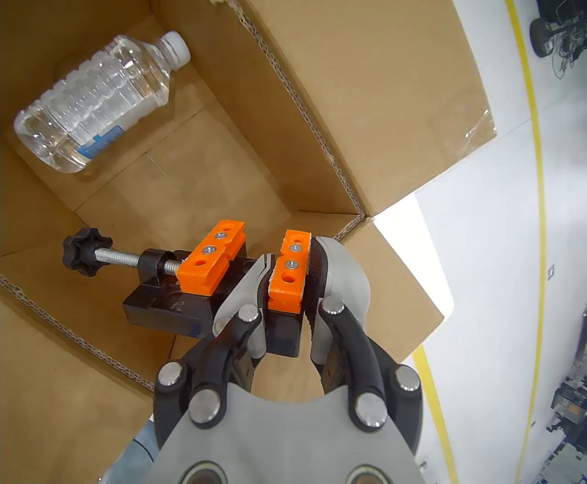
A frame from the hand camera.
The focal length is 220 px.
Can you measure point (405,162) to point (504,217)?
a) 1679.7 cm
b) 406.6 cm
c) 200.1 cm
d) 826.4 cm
c
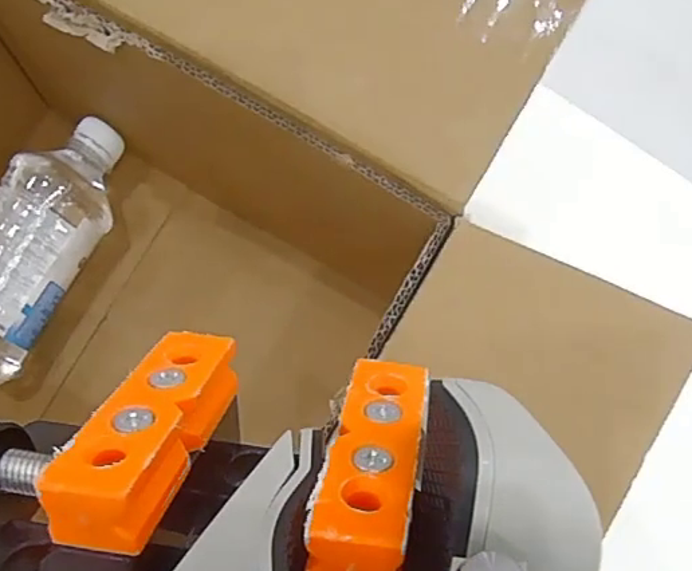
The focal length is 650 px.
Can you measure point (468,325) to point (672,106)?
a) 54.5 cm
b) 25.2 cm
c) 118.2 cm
c
